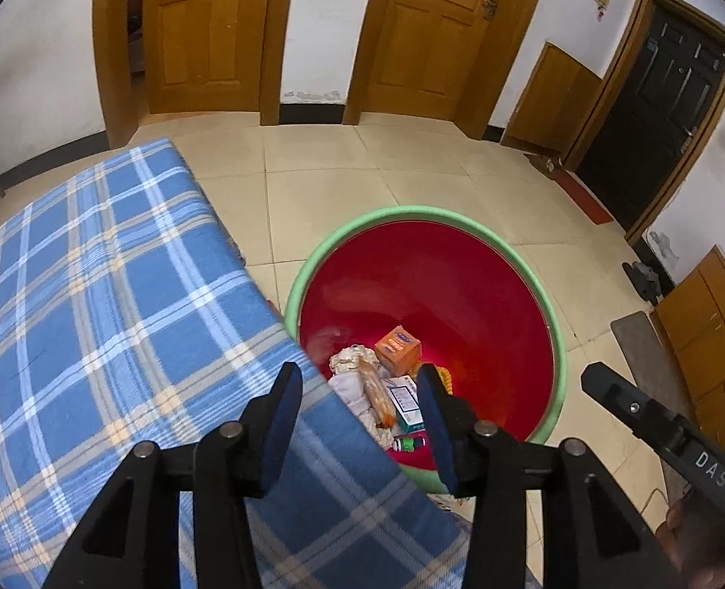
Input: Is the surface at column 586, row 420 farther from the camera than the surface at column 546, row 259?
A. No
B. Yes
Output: A.
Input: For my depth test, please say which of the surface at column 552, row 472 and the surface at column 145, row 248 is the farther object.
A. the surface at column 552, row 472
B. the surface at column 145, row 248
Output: B.
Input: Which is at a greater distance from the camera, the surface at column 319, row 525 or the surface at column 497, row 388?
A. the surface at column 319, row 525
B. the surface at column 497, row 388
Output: B.
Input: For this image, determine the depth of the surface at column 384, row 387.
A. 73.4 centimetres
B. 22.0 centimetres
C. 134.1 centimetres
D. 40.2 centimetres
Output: D.
